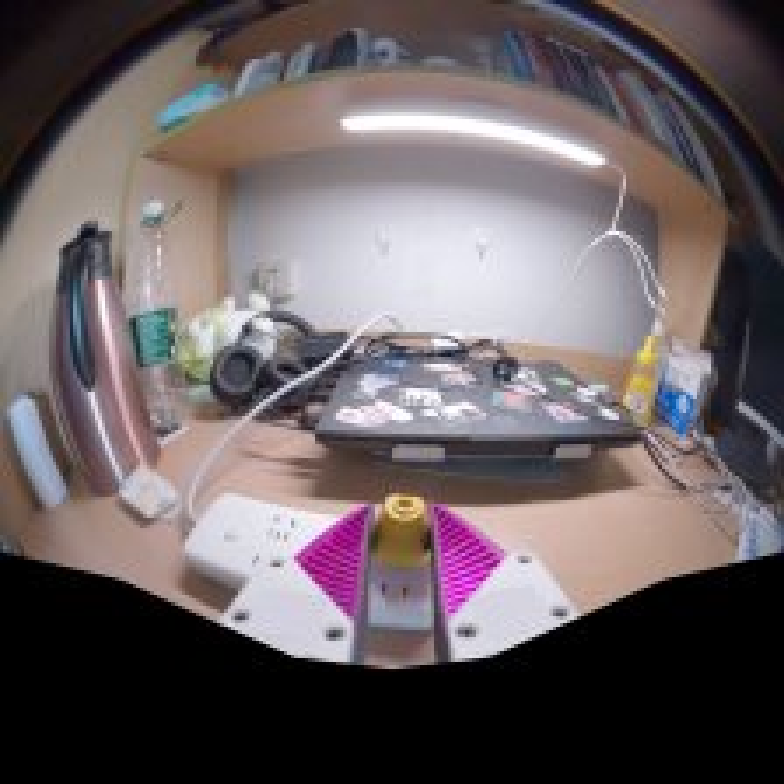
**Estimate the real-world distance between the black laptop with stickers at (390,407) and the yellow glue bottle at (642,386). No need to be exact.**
413 mm

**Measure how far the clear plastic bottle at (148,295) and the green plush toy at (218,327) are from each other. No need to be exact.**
158 mm

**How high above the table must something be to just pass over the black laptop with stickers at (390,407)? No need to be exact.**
62 mm

